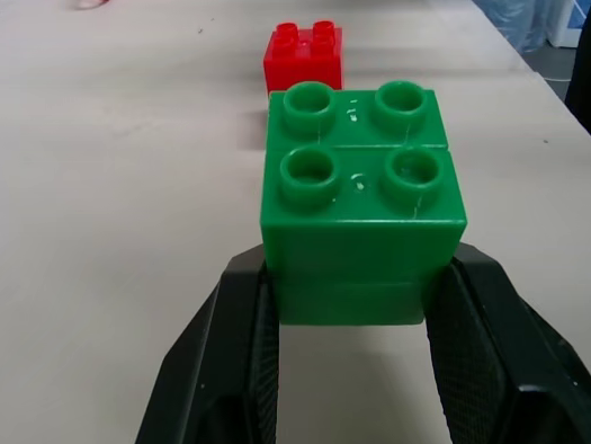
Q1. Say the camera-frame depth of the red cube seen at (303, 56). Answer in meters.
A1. Close to 0.179 m.

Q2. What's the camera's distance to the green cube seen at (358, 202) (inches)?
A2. Estimated at 2.9 in.

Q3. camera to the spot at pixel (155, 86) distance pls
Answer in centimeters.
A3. Close to 24.4 cm.

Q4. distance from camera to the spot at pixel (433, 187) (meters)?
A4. Looks like 0.070 m.

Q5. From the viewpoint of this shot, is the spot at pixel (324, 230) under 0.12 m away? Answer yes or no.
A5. Yes.

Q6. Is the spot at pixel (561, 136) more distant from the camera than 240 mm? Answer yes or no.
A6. No.

